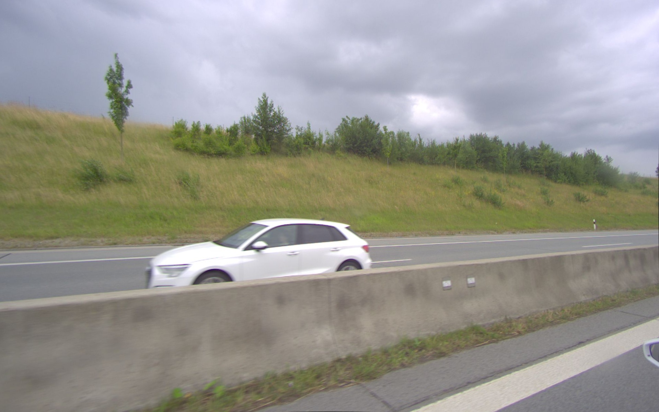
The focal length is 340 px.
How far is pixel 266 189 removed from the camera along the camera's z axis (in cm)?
2403

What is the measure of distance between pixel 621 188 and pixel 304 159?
66832mm

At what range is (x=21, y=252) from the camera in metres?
10.8

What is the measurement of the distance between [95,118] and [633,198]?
7457 cm

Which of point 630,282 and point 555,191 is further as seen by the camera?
point 555,191

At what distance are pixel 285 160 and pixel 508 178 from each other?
31964 millimetres

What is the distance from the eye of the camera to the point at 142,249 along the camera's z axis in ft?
40.0

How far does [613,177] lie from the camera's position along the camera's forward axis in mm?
64621

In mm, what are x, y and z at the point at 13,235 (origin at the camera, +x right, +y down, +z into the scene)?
(-12604, 1009, 13389)

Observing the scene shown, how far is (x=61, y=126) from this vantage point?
2470 cm

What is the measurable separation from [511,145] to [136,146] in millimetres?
55630

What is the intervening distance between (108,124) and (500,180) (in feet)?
151

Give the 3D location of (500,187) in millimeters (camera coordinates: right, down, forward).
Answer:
(20397, -2484, 40999)

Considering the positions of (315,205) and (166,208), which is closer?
(166,208)

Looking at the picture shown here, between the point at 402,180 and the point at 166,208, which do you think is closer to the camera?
the point at 166,208

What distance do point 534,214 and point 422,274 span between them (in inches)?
1442

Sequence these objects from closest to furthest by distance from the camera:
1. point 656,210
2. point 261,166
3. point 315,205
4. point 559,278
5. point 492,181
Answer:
point 559,278 < point 315,205 < point 261,166 < point 492,181 < point 656,210

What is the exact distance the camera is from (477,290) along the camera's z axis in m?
4.54

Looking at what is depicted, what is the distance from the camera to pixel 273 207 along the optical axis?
21.5 metres

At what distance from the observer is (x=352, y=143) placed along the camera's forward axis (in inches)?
1628

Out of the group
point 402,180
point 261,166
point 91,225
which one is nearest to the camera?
point 91,225

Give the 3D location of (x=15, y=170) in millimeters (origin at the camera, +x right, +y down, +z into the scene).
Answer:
(-16544, -1898, 17697)

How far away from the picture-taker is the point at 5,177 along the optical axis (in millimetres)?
16774
